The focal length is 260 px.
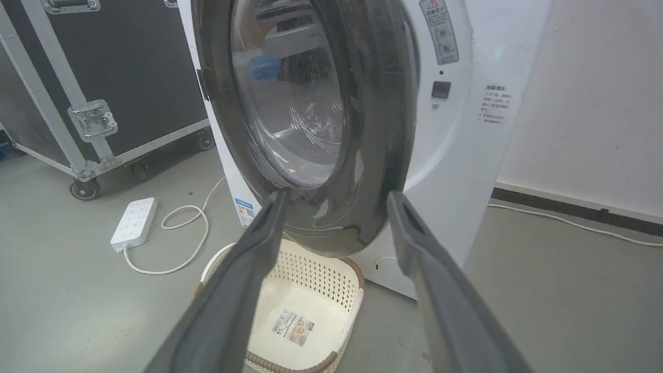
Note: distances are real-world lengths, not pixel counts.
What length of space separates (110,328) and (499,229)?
108.4cm

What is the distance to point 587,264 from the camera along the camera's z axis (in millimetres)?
638

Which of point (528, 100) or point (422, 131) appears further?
point (528, 100)

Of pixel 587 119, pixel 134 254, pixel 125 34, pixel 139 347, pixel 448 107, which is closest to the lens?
pixel 448 107

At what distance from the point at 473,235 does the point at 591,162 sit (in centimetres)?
61.9

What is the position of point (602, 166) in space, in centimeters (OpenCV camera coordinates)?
(79.2, -5.2, 68.6)

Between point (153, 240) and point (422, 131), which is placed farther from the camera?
point (153, 240)

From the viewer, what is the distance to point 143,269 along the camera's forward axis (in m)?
0.715

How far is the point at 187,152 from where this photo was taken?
139.9 cm

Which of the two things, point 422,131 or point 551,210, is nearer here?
point 422,131

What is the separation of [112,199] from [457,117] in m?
1.285

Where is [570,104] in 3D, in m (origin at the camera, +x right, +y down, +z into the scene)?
(0.665, -0.219, 0.662)

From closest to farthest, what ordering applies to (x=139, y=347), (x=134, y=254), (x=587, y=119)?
(x=139, y=347), (x=587, y=119), (x=134, y=254)

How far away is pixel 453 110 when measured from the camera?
0.344 meters

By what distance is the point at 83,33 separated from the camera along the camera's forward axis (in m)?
0.771

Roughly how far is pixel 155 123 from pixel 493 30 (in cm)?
121.4

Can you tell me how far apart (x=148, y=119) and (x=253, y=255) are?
1.237 m

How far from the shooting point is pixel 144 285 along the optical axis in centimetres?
67.1

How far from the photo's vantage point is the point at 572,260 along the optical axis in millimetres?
657

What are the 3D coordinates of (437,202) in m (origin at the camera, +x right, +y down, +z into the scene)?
(0.179, 0.029, 0.412)

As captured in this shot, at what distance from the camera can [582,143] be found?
0.687 m

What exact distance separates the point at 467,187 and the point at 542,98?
563 mm

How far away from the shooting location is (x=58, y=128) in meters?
0.788
